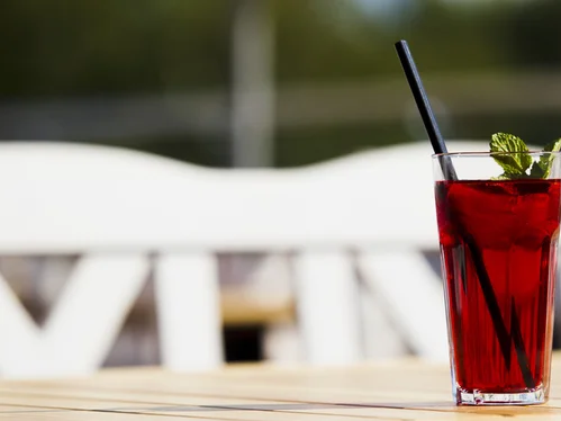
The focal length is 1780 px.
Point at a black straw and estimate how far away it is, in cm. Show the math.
Location: (476, 253)
Edges: (398, 41), (530, 385)
Size in the image = √((530 − 398)² + (385 − 41)²) = 368 px
Physical size ≈ 22.2 cm
Distance = focal length × physical size ÷ size in the image = 1780 × 22.2 ÷ 368 = 107.4 cm
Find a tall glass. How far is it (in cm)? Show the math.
Location: (498, 274)
Edges: (487, 152), (503, 404)
Size in the image = √((503 − 487)² + (404 − 152)²) = 253 px
Physical size ≈ 14.7 cm
Distance = focal length × physical size ÷ size in the image = 1780 × 14.7 ÷ 253 = 103.4 cm
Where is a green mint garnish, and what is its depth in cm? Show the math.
Location: (521, 157)
Edges: (490, 151), (550, 163)
Size in the image = √((550 − 490)² + (163 − 151)²) = 61 px
Physical size ≈ 3.5 cm
Distance = focal length × physical size ÷ size in the image = 1780 × 3.5 ÷ 61 = 102.1 cm
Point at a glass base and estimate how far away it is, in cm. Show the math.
Location: (500, 397)
Edges: (457, 397), (546, 397)
Size in the image = 546 − 457 = 89 px
Physical size ≈ 5.3 cm
Distance = focal length × physical size ÷ size in the image = 1780 × 5.3 ÷ 89 = 106.0 cm
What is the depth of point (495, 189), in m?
1.035
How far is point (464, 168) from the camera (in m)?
1.039
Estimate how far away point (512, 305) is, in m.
1.034
